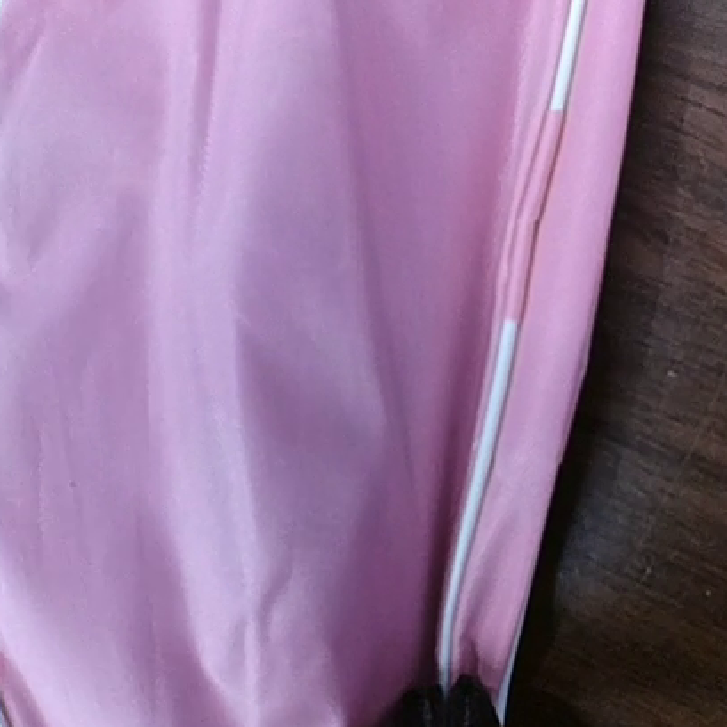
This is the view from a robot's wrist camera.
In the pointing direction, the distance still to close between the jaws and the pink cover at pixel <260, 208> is 3.2 cm.
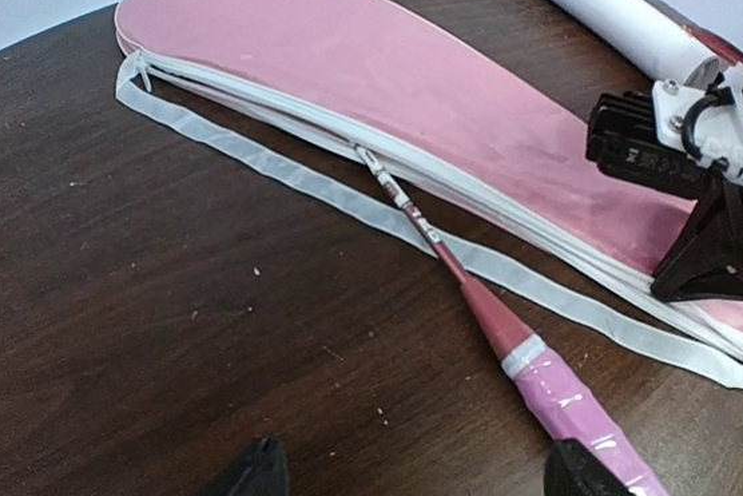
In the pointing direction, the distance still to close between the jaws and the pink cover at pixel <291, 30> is 30.7 cm.
